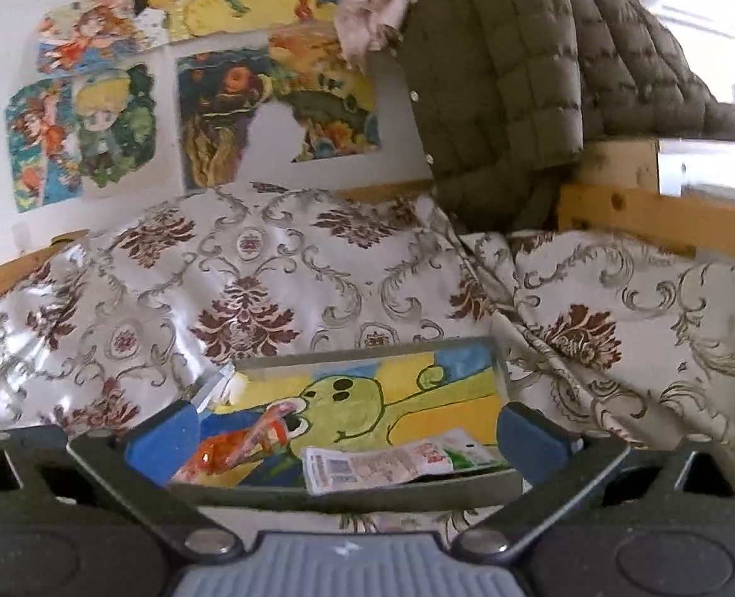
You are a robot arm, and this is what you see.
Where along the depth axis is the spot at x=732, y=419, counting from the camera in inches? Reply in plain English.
Somewhere near 10.4 inches.
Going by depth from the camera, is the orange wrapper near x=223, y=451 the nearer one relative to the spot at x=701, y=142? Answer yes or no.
yes
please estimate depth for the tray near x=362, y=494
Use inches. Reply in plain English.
13.4 inches or so.
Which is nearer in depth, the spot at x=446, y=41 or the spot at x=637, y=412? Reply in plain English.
The spot at x=637, y=412 is nearer the lens.
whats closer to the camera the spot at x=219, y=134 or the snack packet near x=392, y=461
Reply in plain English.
The snack packet near x=392, y=461 is nearer.
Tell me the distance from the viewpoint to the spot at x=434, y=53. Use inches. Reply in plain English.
That's 33.4 inches.
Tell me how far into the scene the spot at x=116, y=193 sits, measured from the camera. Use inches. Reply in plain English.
The spot at x=116, y=193 sits about 45.0 inches away.
